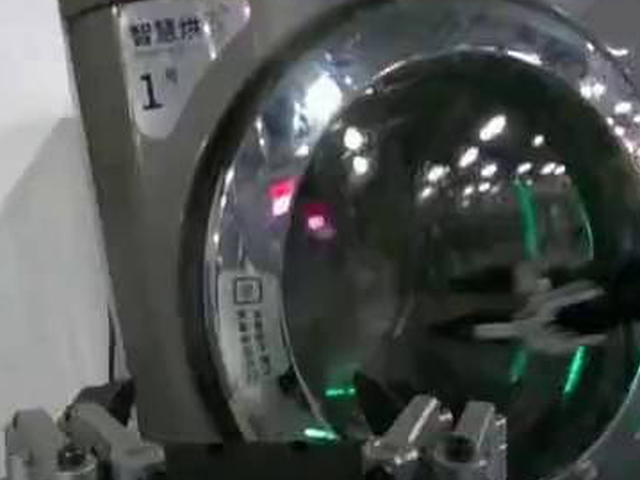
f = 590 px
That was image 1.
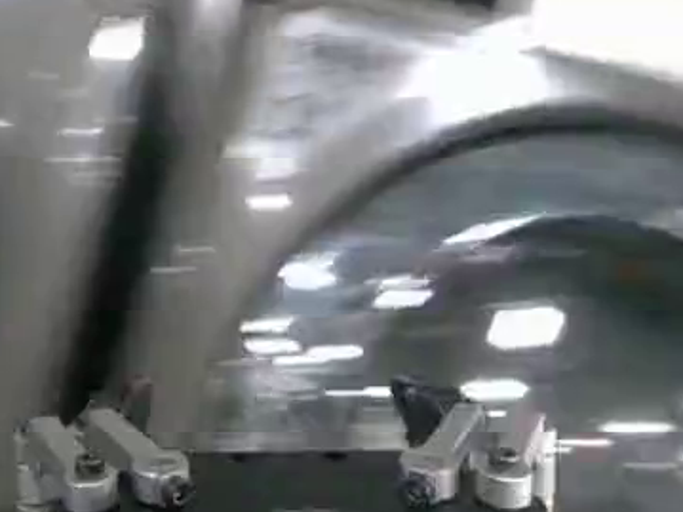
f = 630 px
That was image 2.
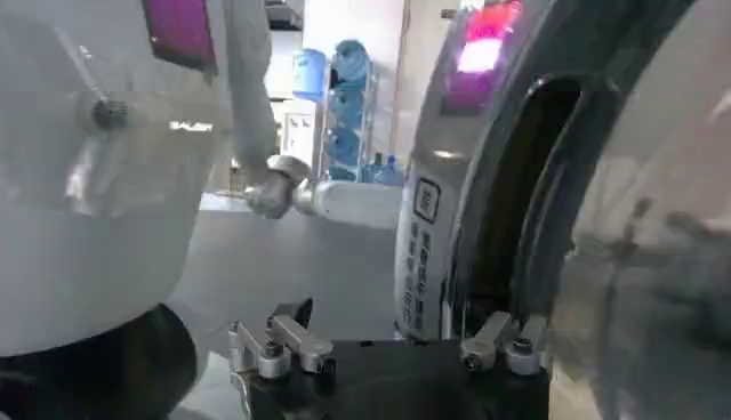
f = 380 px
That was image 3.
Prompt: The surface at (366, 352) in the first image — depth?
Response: 59.1 centimetres

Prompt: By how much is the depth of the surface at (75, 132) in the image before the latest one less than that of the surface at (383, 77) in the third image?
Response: 98.9 centimetres

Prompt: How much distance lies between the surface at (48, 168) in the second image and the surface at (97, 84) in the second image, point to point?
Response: 7.9 centimetres

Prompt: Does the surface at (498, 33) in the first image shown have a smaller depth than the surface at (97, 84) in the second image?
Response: No

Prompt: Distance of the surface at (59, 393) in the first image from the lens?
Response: 98.3 centimetres

